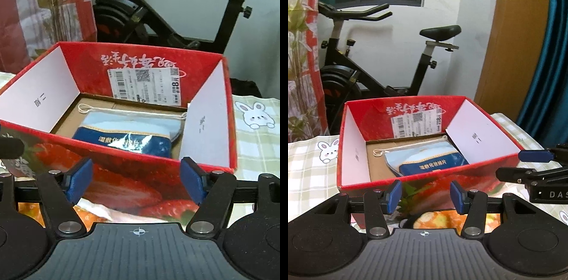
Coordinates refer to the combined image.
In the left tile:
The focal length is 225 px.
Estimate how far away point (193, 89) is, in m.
0.38
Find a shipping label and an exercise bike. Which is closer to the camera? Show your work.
Shipping label: at (147, 85), depth ≈ 40.0 cm
Exercise bike: at (152, 17), depth ≈ 98.5 cm
Compare the depths: 40.0 < 98.5
Closer: shipping label
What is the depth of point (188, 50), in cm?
34.6
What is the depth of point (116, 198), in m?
0.24
